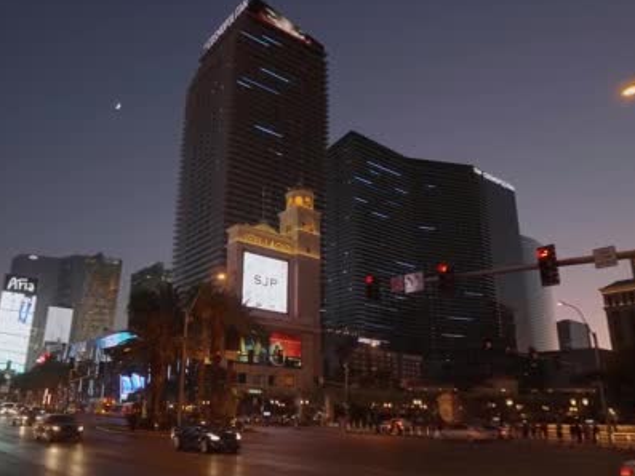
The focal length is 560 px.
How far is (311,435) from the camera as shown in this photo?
5892cm

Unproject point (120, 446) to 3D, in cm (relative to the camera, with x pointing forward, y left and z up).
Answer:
(2922, 1058, -1119)

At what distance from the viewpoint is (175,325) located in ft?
170

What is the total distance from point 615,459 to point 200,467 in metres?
24.9

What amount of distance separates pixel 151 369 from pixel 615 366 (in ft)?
175

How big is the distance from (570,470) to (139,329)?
126ft

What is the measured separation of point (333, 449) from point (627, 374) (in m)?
48.2

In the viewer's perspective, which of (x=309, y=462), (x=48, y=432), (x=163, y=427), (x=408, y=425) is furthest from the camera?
(x=408, y=425)

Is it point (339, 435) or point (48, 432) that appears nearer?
point (48, 432)

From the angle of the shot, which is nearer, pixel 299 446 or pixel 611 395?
pixel 299 446

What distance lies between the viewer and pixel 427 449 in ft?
125

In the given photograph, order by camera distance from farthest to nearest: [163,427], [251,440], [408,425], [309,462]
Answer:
[408,425] > [163,427] > [251,440] > [309,462]

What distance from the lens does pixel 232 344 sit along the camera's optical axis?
59.1 m

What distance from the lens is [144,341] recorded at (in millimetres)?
51945

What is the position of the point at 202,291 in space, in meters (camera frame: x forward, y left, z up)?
(54.28, 11.37, -5.22)

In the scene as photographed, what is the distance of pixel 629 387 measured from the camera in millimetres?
68557

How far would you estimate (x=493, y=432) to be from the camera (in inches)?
2158

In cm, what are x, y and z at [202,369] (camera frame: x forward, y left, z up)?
(5614, 1176, -1333)

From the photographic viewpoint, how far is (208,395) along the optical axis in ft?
195

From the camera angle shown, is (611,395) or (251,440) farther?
(611,395)

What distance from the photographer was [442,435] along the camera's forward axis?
54.8 m

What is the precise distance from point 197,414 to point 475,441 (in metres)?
28.4

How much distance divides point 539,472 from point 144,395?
54.8 metres
